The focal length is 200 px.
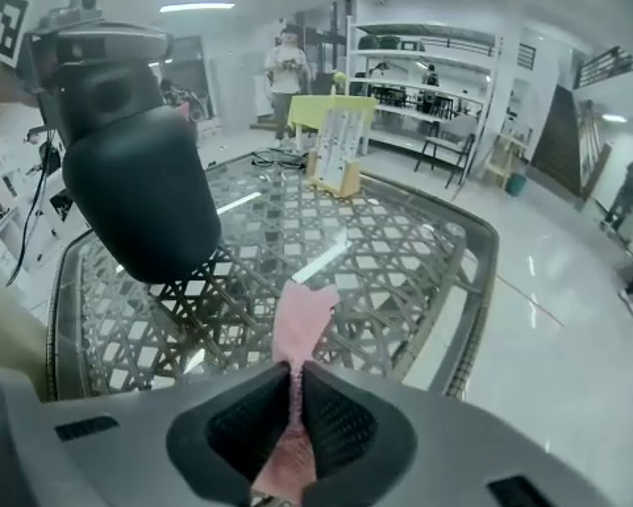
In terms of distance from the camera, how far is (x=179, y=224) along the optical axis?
170 mm

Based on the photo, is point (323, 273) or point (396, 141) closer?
point (323, 273)

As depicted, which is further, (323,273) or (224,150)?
(224,150)

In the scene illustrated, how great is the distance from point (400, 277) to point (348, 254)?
69 millimetres

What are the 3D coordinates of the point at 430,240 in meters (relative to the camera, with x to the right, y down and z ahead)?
(0.169, -0.021, 0.275)

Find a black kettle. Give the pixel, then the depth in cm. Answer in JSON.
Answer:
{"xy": [133, 178], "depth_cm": 12.2}

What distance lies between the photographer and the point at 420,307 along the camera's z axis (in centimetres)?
19.6

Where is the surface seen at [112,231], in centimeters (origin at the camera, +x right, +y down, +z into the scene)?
(-19.2, -2.5, 13.3)

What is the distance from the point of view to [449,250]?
10.18 inches

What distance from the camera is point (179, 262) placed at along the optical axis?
0.612 feet

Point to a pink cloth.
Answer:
(302, 316)

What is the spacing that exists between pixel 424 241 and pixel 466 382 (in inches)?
7.48

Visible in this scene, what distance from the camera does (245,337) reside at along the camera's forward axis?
0.548 ft

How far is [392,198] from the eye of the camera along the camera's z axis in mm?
358

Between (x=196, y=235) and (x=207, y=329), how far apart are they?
10.1 cm

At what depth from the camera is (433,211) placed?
0.326m

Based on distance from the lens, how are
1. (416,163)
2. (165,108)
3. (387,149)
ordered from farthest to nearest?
(387,149), (416,163), (165,108)

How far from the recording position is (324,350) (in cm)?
16.2

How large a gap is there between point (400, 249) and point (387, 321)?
0.369 ft
